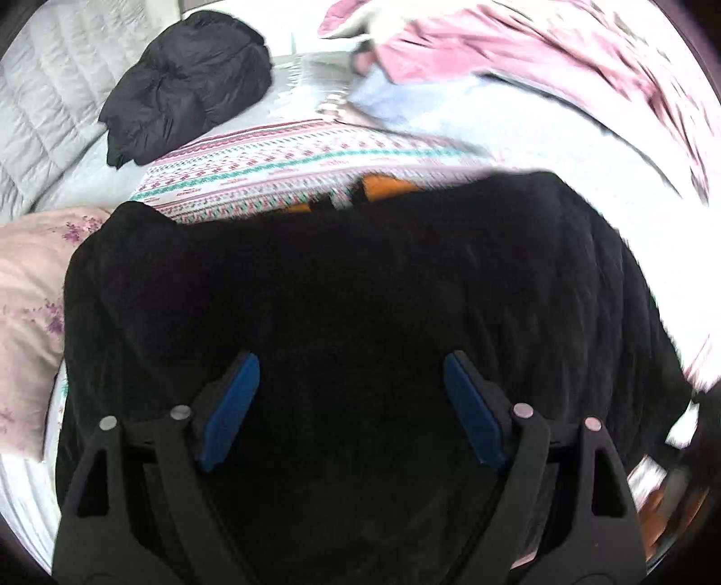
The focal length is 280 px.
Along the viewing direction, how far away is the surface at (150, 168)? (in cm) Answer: 36.6 centimeters.
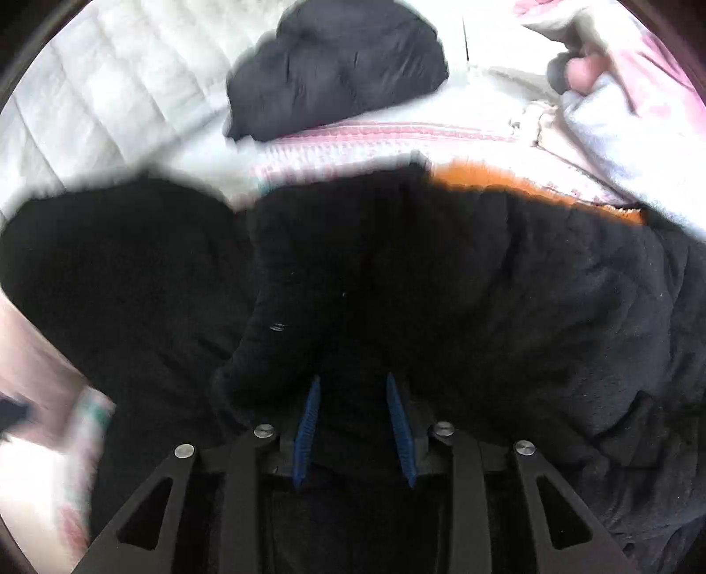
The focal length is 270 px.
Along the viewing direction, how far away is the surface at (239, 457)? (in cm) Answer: 5.6 centimeters.
